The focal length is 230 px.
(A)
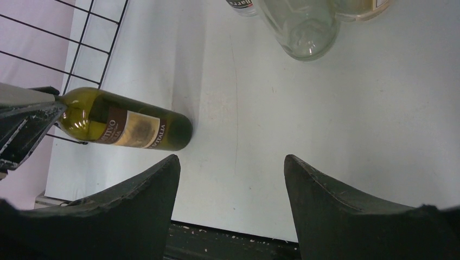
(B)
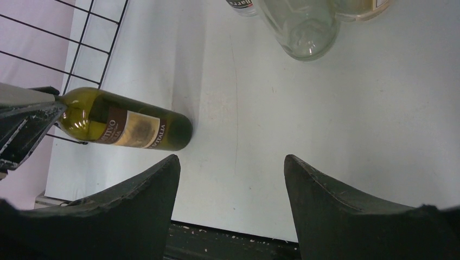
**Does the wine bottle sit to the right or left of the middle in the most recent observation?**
Left

